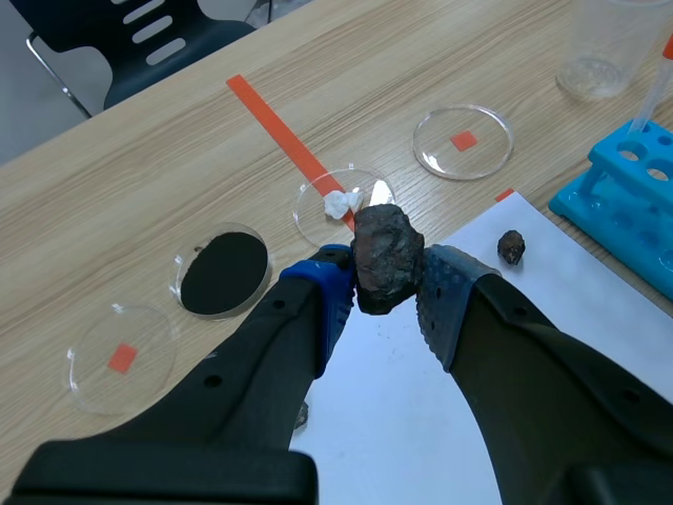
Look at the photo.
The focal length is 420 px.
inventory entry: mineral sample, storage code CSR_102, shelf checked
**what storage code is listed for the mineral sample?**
CSR_102

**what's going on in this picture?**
a gripper is holding a dark, lumpy rock over a table with clear dishes, white paper and a blue rack on it.

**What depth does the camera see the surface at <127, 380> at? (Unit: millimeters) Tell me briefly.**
That's 318 mm.

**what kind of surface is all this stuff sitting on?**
it's on a light wood-grain table, partly covered with white paper.

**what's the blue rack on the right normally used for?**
holding test tubes upright

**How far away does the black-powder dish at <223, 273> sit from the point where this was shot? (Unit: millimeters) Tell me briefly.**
Maybe 349 mm.

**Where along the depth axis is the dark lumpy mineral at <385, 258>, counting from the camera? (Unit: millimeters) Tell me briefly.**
Its depth is about 135 mm.

